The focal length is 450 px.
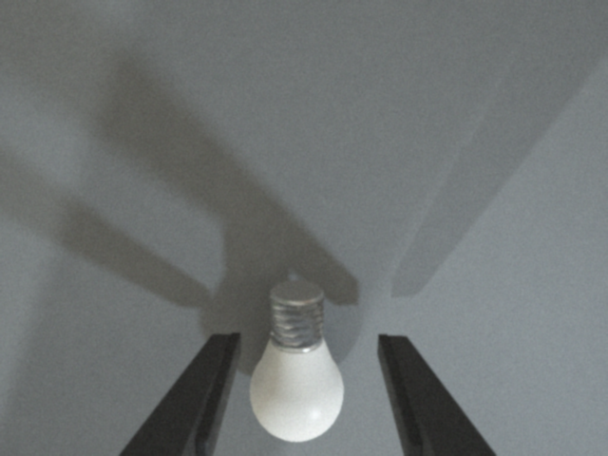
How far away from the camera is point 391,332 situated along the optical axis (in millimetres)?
132

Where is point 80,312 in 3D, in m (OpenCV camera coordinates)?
(-0.064, 0.024, 0.128)

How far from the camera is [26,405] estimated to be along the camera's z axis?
0.14 meters

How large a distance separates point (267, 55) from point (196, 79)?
19 mm

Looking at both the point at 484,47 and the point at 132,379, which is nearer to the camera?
the point at 484,47

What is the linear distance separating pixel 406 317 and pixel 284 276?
3.8cm

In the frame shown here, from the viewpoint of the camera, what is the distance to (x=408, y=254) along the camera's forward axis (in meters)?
0.12

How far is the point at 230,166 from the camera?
0.12m

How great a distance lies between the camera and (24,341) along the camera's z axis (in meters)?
0.13

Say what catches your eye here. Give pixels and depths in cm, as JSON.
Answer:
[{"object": "tray", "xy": [314, 180], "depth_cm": 11.8}, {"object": "bulb", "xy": [296, 367], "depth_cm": 11.1}]

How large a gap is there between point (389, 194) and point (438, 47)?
3.8cm

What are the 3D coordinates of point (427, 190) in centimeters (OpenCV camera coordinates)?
(3.3, -1.0, 11.9)

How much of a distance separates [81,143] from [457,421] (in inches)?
4.23

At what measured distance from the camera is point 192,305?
128 millimetres

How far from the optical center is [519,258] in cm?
12.5

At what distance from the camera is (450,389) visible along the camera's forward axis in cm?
13.8

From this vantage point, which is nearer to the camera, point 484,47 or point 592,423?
point 484,47

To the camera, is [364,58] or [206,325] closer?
[364,58]
